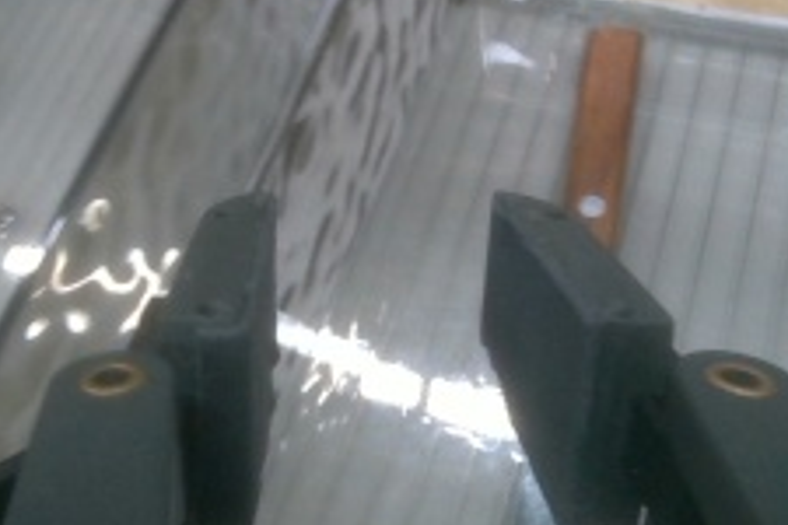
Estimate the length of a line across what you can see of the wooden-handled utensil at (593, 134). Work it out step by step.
True size ~ 1.5 cm
Endpoints: (571, 132), (627, 138)
Size in pixels = sqrt((627 - 571)**2 + (138 - 132)**2) = 56 px
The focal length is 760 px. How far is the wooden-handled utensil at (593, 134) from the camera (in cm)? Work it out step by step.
Distance = focal length * true size / size in pixels = 760 * 1.5 / 56 = 20.4 cm
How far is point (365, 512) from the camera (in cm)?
18.8
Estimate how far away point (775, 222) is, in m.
0.201
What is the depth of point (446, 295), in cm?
20.9
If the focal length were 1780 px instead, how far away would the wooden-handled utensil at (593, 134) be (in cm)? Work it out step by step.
Distance = focal length * true size / size in pixels = 1780 * 1.5 / 56 = 47.7 cm
